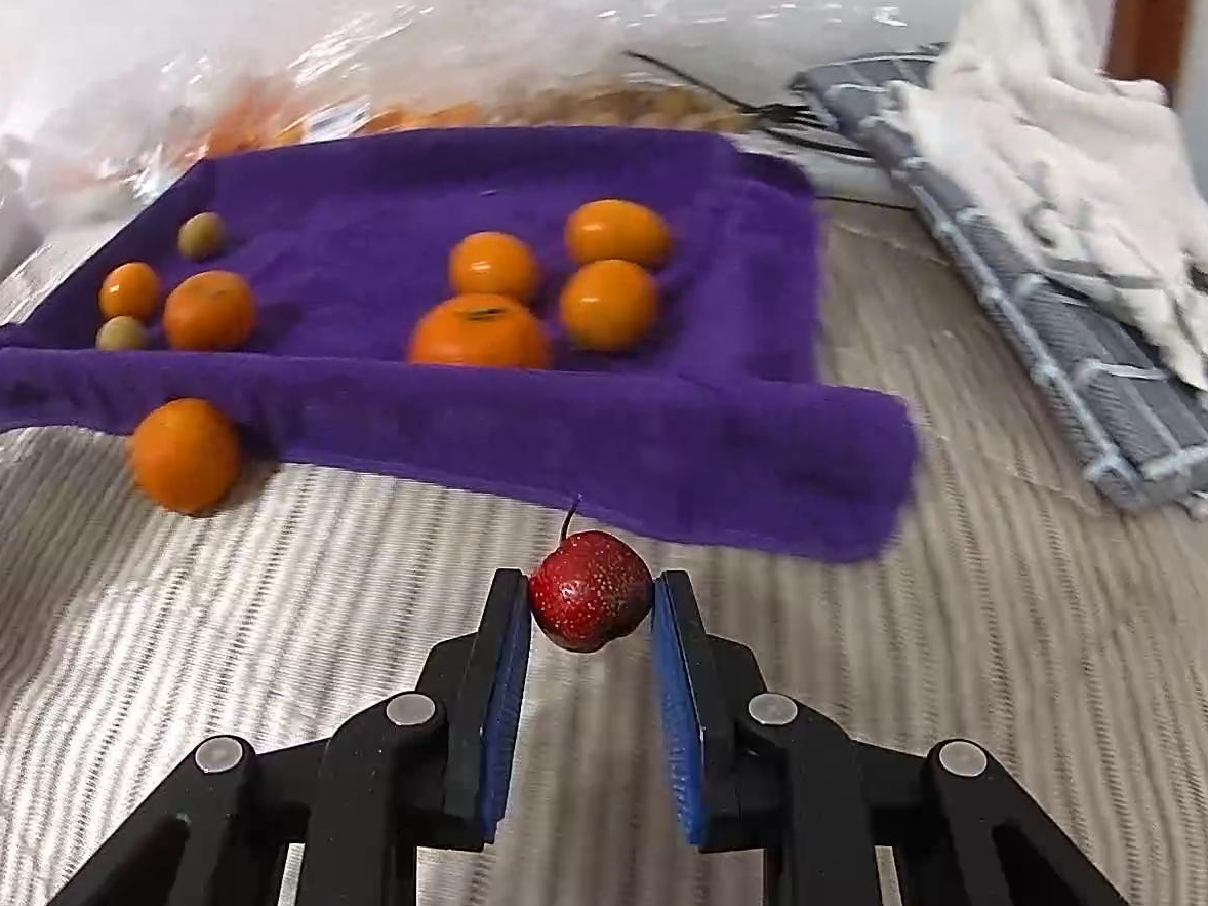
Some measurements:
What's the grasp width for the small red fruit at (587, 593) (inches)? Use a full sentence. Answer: The estimated width of the small red fruit at (587, 593) is 0.8 inches.
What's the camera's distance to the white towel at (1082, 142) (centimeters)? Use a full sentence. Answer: The white towel at (1082, 142) appears at a camera distance of 18.7 centimeters.
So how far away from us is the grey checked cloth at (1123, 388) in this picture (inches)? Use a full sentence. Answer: Along the camera's viewing axis, the grey checked cloth at (1123, 388) is 6.5 inches out.
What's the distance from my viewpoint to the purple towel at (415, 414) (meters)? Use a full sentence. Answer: From where the picture was taken, the purple towel at (415, 414) is about 0.174 meters away.
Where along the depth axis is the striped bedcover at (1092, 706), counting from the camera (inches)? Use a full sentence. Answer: In this image, the depth of the striped bedcover at (1092, 706) is roughly 4.7 inches.
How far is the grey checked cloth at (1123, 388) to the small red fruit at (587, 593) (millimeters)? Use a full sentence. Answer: A string stretched from the grey checked cloth at (1123, 388) to the small red fruit at (587, 593) would measure 202 millimeters.
